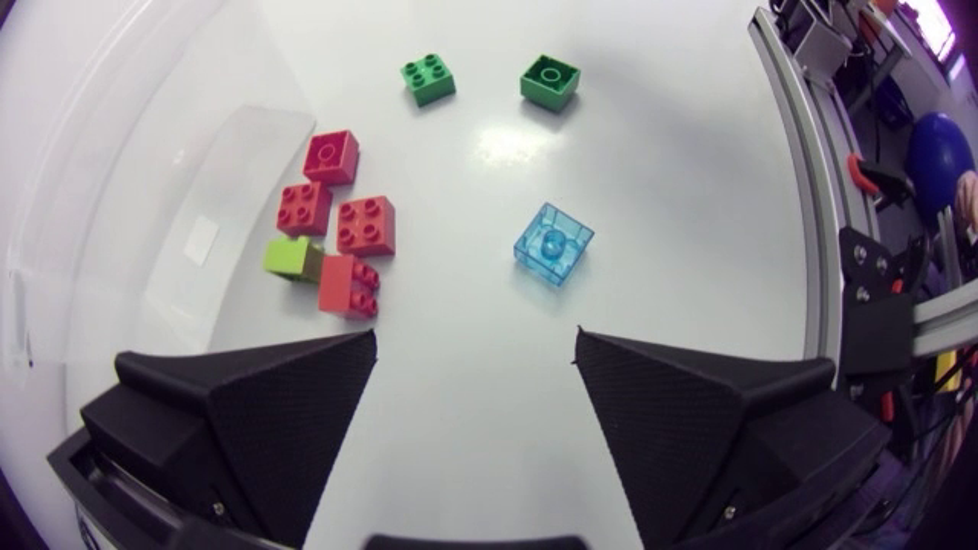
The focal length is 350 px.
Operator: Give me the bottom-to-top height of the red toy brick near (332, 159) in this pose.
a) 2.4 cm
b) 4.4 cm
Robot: a) 2.4 cm
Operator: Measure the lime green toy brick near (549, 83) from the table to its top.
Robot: 2.3 cm
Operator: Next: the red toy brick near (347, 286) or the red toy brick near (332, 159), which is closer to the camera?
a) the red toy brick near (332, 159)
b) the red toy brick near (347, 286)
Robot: b) the red toy brick near (347, 286)
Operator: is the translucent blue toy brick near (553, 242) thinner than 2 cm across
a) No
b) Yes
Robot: a) No
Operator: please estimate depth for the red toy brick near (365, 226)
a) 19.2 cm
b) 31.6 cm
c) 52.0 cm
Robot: a) 19.2 cm
